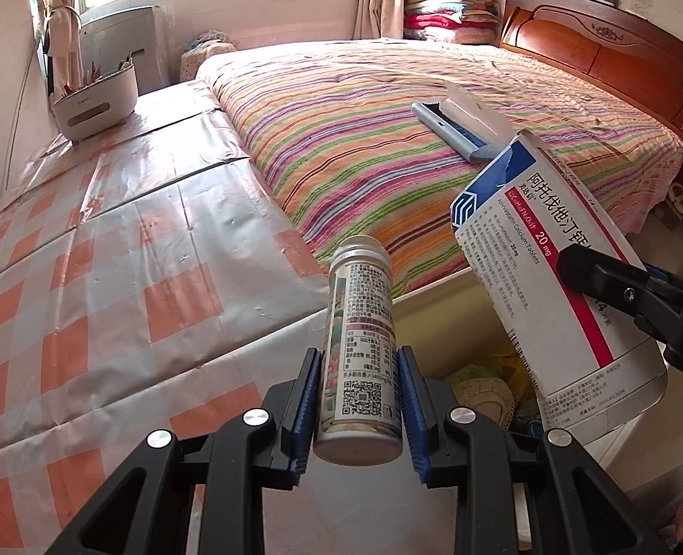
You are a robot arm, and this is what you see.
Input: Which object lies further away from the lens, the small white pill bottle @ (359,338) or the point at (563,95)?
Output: The point at (563,95) sits farther back.
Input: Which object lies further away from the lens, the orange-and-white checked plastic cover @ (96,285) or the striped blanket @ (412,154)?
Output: The striped blanket sits farther back.
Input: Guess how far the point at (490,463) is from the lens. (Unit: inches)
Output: Approximately 2.3 inches.
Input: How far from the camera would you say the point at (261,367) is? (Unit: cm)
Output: 17.8 centimetres from the camera.
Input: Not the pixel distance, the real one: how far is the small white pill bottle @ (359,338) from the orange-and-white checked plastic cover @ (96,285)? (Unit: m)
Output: Roughly 0.244 metres.
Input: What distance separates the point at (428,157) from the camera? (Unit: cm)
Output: Approximately 33.5 centimetres.
